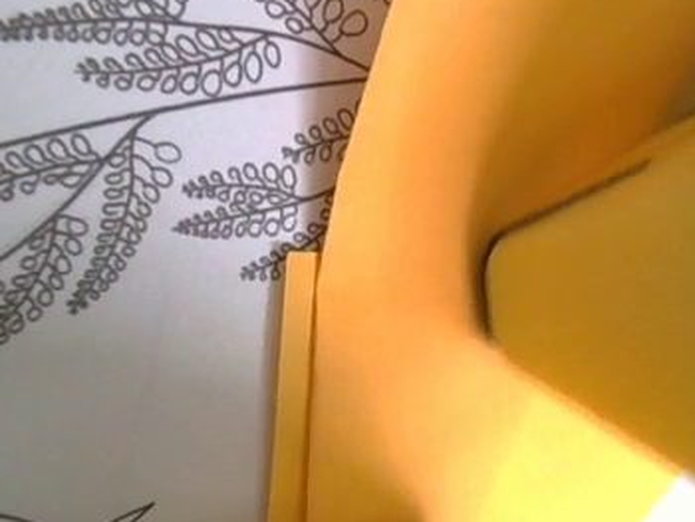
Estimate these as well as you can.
<question>distance from camera to point (x=404, y=407)?
1: 8.7 cm 2: 18.0 cm 3: 12.6 cm</question>
<answer>1</answer>
<question>How far does point (x=481, y=94) sit from point (x=354, y=312)?
1: 27.9 cm 2: 2.9 cm 3: 6.1 cm 4: 13.1 cm</question>
<answer>2</answer>
<question>Kindly provide the distance between point (x=404, y=407) and point (x=165, y=102).
1: 4.1 cm 2: 19.4 cm 3: 9.0 cm 4: 1.9 cm</question>
<answer>1</answer>
